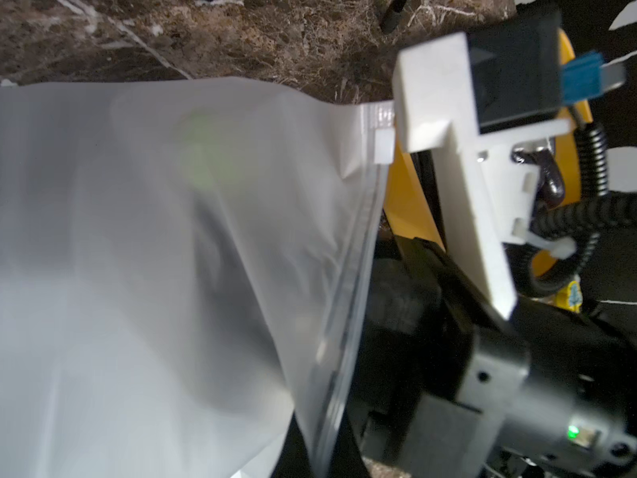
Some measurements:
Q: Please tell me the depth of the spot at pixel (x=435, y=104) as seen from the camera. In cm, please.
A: 8 cm
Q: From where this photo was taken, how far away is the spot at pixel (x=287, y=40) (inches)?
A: 10 in
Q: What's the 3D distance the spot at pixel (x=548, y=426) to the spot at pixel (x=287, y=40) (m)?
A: 0.31 m
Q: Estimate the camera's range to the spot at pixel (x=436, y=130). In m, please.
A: 0.08 m
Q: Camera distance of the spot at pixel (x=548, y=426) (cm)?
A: 9 cm
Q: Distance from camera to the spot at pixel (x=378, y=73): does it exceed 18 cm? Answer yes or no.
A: yes
